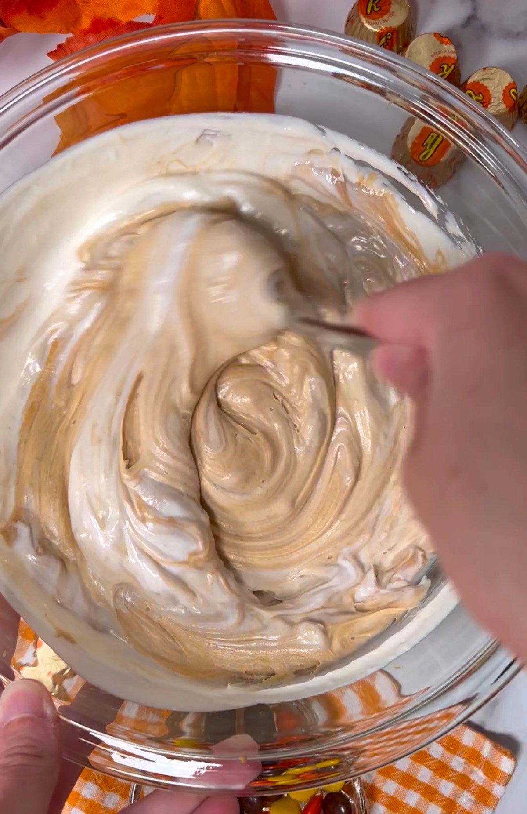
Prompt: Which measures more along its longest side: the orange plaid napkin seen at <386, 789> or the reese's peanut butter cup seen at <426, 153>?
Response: Probably the orange plaid napkin.

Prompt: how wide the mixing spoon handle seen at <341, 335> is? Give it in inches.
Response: About 0.4 inches across.

